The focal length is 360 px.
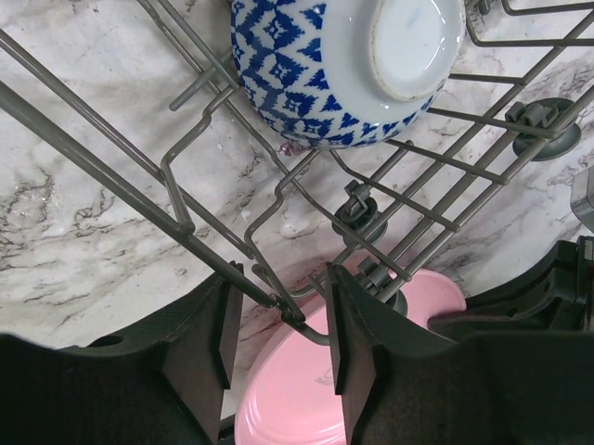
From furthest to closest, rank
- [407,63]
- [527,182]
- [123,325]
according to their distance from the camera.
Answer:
[527,182] > [123,325] > [407,63]

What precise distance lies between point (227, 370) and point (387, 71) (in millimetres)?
127

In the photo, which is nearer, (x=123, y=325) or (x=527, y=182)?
(x=123, y=325)

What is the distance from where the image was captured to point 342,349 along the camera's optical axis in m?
0.12

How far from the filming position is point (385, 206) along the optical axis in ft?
0.88

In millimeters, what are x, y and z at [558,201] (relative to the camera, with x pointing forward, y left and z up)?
(363, -260, 26)

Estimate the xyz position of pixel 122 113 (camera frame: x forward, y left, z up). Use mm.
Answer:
(172, 85, 54)

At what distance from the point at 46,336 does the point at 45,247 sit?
57 millimetres

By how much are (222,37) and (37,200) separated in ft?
0.39

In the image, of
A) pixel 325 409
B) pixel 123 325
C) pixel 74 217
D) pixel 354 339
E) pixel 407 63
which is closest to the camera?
pixel 354 339

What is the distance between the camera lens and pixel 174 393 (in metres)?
0.07

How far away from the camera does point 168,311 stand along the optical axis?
93 mm

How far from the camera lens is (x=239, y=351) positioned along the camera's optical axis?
0.889ft

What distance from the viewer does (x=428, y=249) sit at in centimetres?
15.6

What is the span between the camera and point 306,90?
5.90 inches

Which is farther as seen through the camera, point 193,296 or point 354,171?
point 354,171

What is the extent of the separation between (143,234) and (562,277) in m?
0.25

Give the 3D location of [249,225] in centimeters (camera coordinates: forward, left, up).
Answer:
(22.8, 3.2, 0.1)

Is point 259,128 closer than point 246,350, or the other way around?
point 259,128

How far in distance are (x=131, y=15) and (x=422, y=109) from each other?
0.457 ft

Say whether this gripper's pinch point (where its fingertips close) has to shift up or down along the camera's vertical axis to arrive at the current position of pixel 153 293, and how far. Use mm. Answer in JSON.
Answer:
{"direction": "down", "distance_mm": 22}

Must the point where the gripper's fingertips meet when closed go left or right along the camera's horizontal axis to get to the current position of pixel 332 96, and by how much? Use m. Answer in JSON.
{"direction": "right", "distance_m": 0.020}

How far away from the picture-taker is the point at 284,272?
0.838 feet

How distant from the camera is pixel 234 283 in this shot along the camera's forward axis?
0.426 feet

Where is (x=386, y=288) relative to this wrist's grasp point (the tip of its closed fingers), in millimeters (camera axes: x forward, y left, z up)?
(7, -44, -8)

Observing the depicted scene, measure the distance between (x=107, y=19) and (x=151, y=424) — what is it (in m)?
0.16

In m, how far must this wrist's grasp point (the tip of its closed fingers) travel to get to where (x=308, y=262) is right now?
0.11
